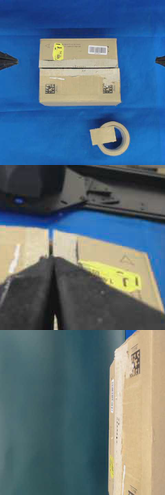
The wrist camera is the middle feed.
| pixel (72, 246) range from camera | 51 cm |
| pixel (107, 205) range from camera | 85 cm |
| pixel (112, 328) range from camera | 10 cm |
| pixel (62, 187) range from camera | 83 cm |
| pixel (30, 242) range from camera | 49 cm |
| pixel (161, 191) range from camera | 96 cm |
